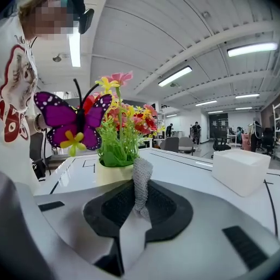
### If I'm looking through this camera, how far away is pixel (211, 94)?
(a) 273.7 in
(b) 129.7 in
b

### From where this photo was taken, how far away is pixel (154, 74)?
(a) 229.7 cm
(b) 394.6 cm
a

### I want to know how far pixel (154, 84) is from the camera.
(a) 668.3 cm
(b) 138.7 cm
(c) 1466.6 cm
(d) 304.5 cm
d

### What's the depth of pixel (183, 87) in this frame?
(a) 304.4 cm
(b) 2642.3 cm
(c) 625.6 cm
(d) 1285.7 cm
a

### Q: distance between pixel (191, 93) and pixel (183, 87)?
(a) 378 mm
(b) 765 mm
b

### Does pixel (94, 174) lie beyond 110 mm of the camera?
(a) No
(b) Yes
b

